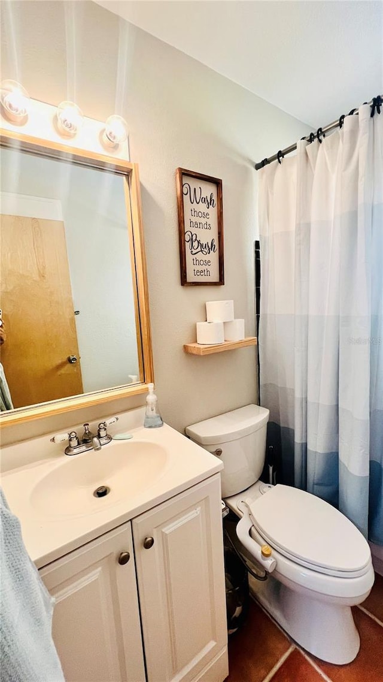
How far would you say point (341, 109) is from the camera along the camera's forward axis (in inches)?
60.7

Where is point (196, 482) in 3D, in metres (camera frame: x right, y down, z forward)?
(0.02, 0.42, 0.81)

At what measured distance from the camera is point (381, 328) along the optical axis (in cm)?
121

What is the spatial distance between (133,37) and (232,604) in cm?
232

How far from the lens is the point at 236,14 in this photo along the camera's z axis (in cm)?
102

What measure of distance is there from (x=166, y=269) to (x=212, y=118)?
2.48ft

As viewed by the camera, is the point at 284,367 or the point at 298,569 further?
the point at 284,367

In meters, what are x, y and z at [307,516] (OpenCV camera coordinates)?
(0.48, 0.72, 1.13)

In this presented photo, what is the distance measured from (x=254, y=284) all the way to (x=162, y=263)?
24.1 inches

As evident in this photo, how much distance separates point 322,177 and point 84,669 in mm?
1874

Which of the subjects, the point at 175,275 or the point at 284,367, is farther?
the point at 284,367

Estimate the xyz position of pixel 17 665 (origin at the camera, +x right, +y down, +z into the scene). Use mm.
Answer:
(-243, 453, 382)

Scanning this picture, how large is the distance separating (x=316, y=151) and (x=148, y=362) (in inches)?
48.3

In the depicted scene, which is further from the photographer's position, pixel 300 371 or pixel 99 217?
pixel 300 371

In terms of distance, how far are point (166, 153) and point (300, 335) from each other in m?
1.04

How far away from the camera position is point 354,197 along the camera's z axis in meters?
1.14

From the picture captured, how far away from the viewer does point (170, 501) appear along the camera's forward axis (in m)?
0.77

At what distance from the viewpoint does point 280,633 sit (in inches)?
45.7

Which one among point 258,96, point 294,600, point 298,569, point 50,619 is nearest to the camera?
point 50,619

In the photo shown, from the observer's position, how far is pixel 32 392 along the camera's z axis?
94 cm

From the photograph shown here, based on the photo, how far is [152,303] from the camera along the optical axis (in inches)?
45.9

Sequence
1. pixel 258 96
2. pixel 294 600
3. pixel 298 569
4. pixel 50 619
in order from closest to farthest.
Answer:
pixel 50 619, pixel 298 569, pixel 294 600, pixel 258 96

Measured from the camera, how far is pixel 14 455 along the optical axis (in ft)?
2.94
